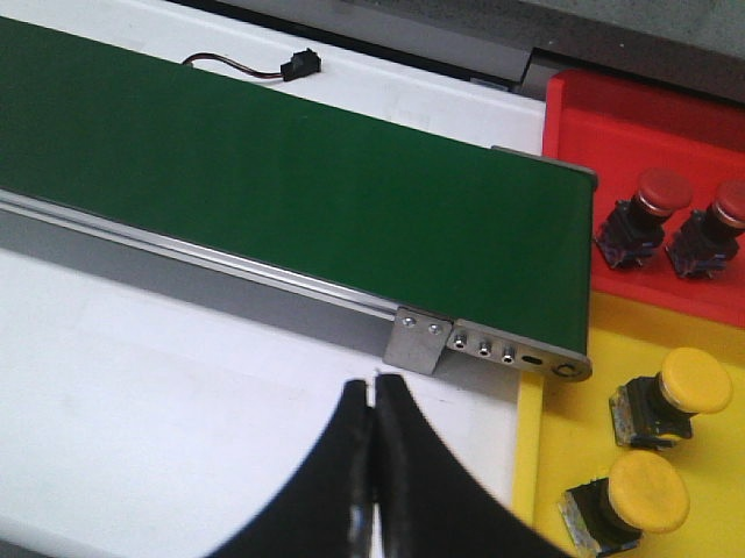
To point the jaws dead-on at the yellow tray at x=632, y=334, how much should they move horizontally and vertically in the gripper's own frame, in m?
Right: 0.186 m; down: 0.117 m.
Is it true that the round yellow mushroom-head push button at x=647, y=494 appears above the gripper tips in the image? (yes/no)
No.
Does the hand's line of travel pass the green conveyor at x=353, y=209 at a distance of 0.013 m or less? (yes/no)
No.
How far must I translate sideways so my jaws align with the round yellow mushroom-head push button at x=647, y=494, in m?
Right: 0.130 m.
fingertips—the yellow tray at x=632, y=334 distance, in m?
0.343 m.
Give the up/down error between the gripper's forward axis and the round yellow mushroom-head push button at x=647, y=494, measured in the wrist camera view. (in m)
Down: 0.127 m.
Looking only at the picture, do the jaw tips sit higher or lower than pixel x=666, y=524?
Higher.
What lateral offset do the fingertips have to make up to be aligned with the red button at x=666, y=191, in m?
Right: 0.202 m.
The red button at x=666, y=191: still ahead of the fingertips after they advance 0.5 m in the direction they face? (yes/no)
No.
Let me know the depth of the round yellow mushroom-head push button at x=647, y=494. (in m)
0.274 m.
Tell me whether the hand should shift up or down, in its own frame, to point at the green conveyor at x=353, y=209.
Down.
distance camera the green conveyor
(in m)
0.365 m.
